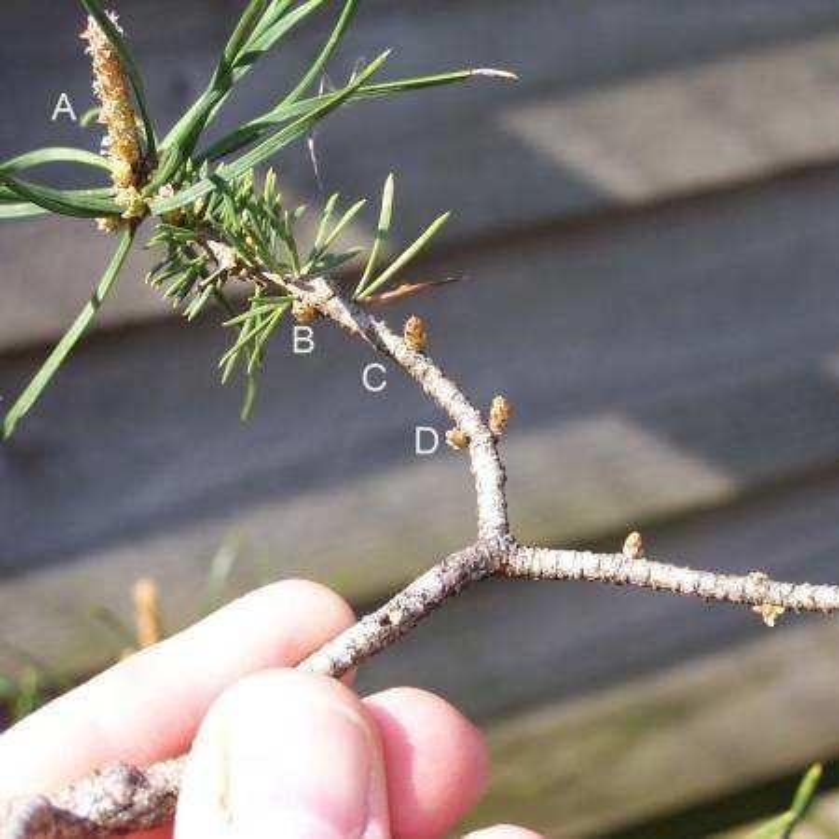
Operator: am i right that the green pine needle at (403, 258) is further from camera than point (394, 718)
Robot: No.
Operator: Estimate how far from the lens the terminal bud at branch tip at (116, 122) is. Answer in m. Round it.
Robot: Approx. 0.20 m.
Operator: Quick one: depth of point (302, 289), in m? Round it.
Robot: Approx. 0.21 m.
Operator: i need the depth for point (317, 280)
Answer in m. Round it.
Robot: Approx. 0.21 m.
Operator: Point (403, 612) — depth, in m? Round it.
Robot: Approx. 0.20 m.
